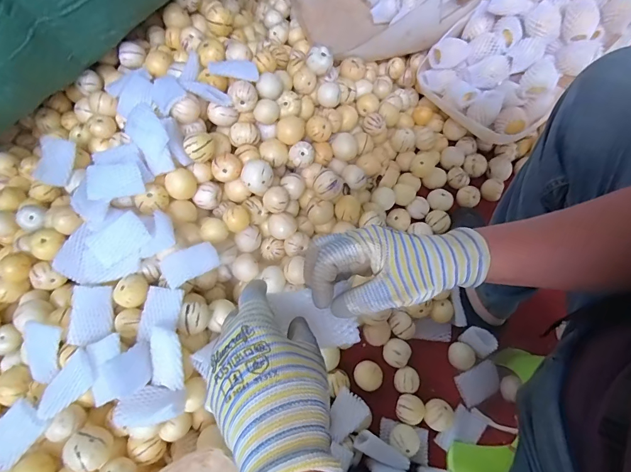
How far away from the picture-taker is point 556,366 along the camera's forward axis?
0.359 metres

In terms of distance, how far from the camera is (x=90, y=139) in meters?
0.713

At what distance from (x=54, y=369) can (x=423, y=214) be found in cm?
72.1

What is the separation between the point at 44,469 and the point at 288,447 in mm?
511

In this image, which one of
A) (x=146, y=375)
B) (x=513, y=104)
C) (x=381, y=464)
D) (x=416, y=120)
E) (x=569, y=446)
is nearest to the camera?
(x=569, y=446)

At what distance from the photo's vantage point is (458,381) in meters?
0.684

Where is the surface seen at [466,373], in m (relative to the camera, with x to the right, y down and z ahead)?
(0.287, 0.263, 0.689)

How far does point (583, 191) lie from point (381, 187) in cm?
38.8

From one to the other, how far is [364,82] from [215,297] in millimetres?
567

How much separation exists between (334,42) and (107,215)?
0.638m

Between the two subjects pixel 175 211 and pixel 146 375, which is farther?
pixel 175 211

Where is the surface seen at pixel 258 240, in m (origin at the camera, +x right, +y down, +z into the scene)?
(-0.109, 0.009, 0.693)

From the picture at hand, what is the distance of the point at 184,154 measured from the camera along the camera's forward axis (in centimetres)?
62.9

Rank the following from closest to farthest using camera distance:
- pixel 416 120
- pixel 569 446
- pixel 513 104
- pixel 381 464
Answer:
pixel 569 446
pixel 381 464
pixel 513 104
pixel 416 120

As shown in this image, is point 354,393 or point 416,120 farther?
point 416,120

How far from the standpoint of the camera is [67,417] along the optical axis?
515mm

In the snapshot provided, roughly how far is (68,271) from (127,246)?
9.9 centimetres

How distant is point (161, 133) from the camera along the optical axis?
580mm

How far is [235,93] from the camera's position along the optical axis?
0.637 m

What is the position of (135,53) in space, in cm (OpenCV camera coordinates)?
(-35.6, -36.3, 71.5)

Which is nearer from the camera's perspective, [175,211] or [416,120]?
[175,211]

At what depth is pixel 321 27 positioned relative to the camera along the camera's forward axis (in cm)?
87.1

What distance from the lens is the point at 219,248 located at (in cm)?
65.1
